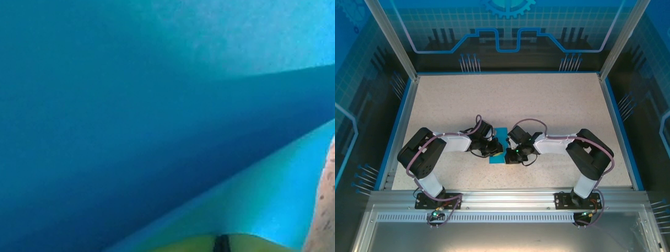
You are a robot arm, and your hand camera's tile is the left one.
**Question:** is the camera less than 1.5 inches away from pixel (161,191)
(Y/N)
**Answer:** N

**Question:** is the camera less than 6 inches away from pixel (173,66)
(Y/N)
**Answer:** Y

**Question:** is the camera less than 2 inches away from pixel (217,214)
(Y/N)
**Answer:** N

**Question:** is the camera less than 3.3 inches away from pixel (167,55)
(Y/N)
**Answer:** Y

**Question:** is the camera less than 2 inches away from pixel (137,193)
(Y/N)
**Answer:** N

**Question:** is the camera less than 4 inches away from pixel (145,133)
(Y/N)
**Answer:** Y

